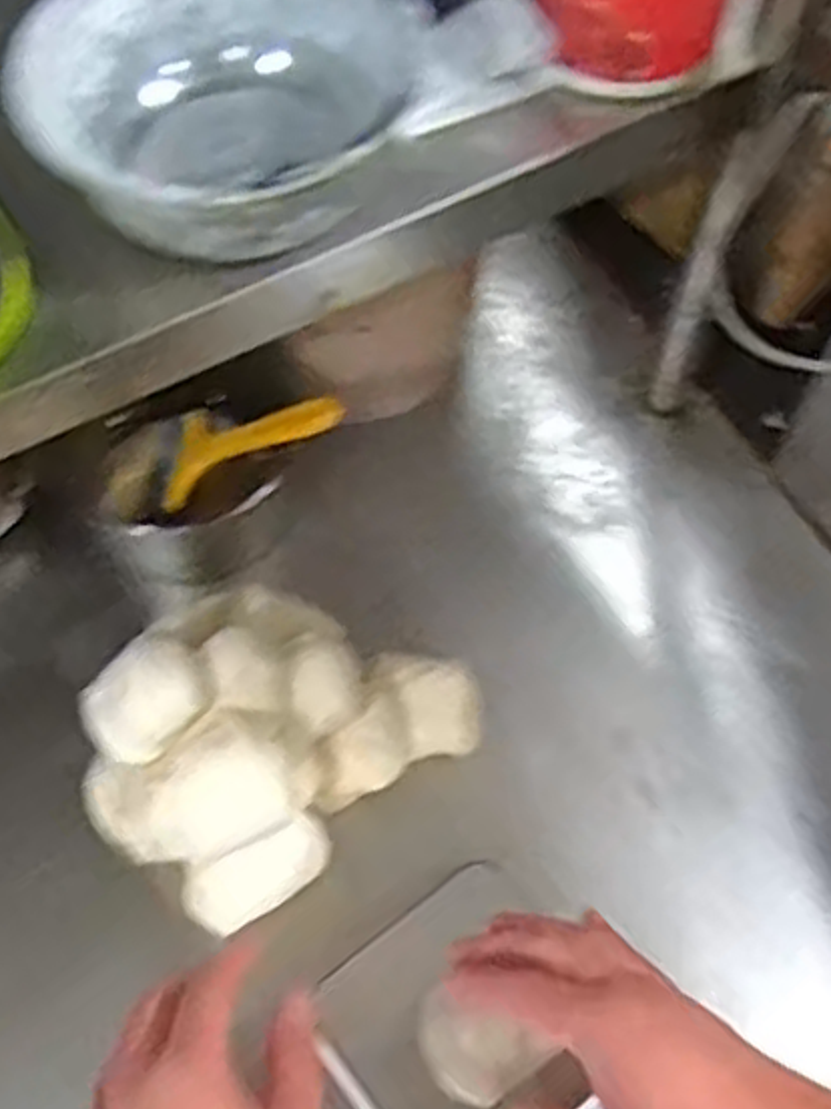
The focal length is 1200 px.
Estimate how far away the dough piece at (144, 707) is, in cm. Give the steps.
Opposite edges: (96, 751), (194, 653)
Actual size ≈ 7.3 cm
Apparent size = √((194 - 96)² + (751 - 653)²) = 139 px
Depth = focal length × actual size / apparent size = 1200 × 7.3 / 139 = 63.0 cm
